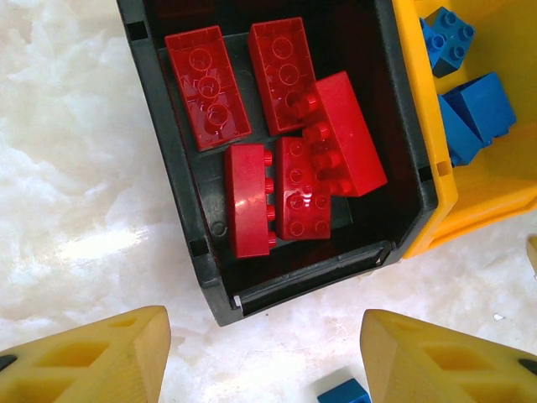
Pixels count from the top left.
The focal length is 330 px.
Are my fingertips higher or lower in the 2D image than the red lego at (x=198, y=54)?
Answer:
In the 2D image, the fingertips appear lower than the red lego at (x=198, y=54).
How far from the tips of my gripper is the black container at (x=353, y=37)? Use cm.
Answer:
It measures 15.5 cm.
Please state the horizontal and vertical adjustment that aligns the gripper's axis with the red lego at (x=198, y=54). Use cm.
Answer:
Move the gripper 3.9 cm left and 6.7 cm up.
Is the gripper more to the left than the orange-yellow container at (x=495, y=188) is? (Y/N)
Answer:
Y
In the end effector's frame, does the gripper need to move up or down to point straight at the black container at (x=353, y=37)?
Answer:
It's up.
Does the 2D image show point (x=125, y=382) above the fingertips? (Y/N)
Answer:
N.
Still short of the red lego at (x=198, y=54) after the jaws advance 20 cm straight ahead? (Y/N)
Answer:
N
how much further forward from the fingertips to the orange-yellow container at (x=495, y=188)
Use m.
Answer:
About 0.143 m along the axis.
